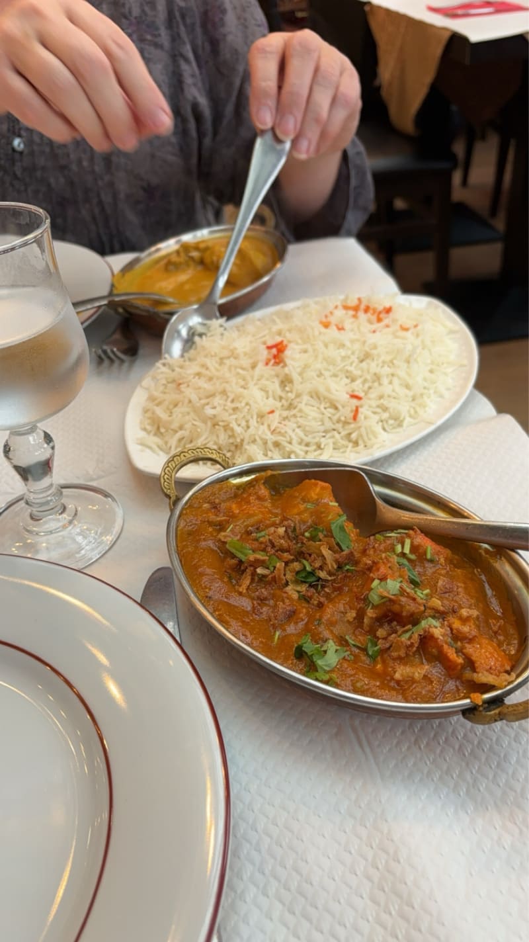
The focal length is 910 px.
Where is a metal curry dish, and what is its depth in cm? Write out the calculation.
Pixel: (353, 597)
Opposite edges: (175, 529), (526, 662)
Span in the image = √((526 − 175)² + (662 − 529)²) = 375 px
Physical span ≈ 19.0 cm
Depth = focal length × physical span ÷ span in the image = 910 × 19.0 ÷ 375 = 46.1 cm
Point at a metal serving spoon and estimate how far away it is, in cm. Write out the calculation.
Pixel: (248, 206)
Opposite edges: (175, 357), (279, 140)
Span in the image = √((279 − 175)² + (357 − 140)²) = 241 px
Physical span ≈ 19.9 cm
Depth = focal length × physical span ÷ span in the image = 910 × 19.9 ÷ 241 = 75.1 cm
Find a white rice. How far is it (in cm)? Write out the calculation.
Pixel: (302, 382)
Opposite edges: (144, 413), (455, 350)
Span in the image = √((455 − 144)² + (413 − 350)²) = 317 px
Physical span ≈ 21.7 cm
Depth = focal length × physical span ÷ span in the image = 910 × 21.7 ÷ 317 = 62.3 cm
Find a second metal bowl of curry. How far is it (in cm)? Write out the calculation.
Pixel: (200, 266)
Opposite edges: (114, 288), (285, 253)
Span in the image = √((285 − 114)² + (288 − 253)²) = 175 px
Physical span ≈ 15.1 cm
Depth = focal length × physical span ÷ span in the image = 910 × 15.1 ÷ 175 = 78.5 cm
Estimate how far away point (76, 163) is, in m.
0.87
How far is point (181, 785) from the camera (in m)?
0.39
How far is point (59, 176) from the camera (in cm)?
87.4
